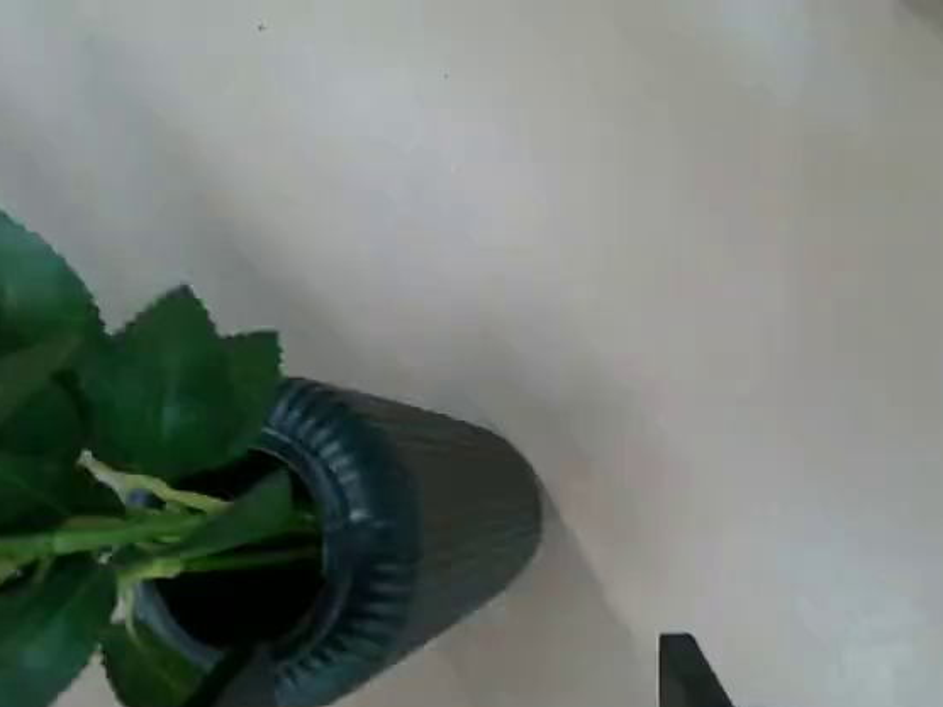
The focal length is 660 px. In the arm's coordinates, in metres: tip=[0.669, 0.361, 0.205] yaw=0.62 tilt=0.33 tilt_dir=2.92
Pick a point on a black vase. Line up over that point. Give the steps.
Black vase: at (424, 499)
Spot straight below the gripper: (576, 561)
Offset right in the picture ~ -0.027 m
Offset up in the picture ~ 0.033 m
Picture right, in the arm's axes = (cos(yaw), sin(yaw)) = (cos(0.62), sin(0.62)) = (0.814, 0.581)
Picture up, in the arm's axes = (-sin(yaw), cos(yaw)) = (-0.581, 0.814)
Move = offset right * picture right + offset up * picture up = -0.027 * (0.814, 0.581) + 0.033 * (-0.581, 0.814) = (-0.041, 0.011) m
New position = tip + move = (0.669, 0.361) + (-0.041, 0.011) = (0.628, 0.372) m
Length of the move = sqrt((-0.041)**2 + 0.011**2) = 0.042 m
Already lined up (within 0.02 m)? 0.042 >= 0.02, so no
